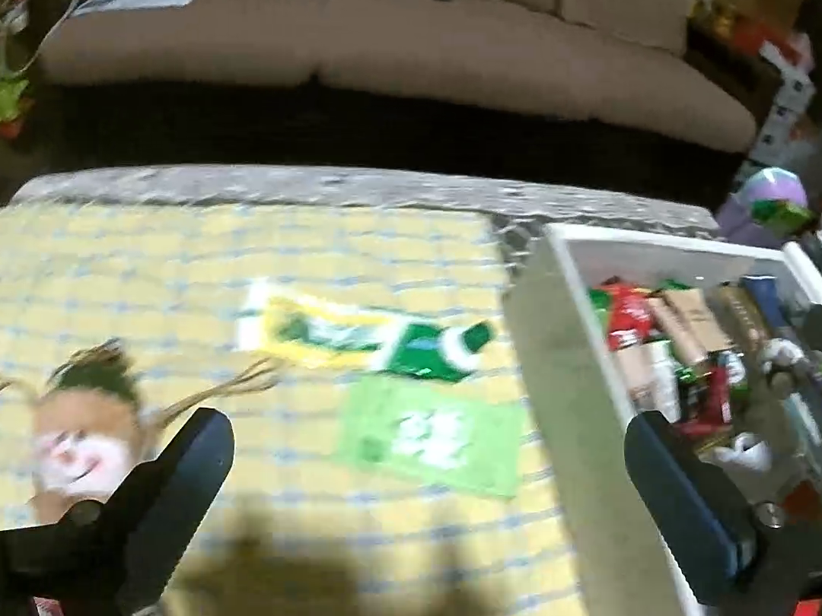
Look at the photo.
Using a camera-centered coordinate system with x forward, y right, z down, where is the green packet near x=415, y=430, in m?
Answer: (0.302, -0.008, 0.099)
